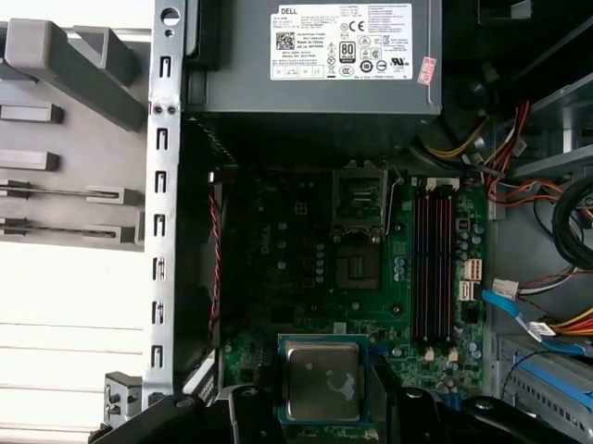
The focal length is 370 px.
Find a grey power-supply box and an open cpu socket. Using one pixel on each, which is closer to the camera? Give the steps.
Grey power-supply box: at (316, 55), depth ≈ 20.0 cm
Open cpu socket: at (356, 267), depth ≈ 33.6 cm
Comparison: 20.0 < 33.6
Answer: grey power-supply box
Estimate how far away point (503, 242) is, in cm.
34.9
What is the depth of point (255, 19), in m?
0.201
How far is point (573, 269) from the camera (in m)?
0.310
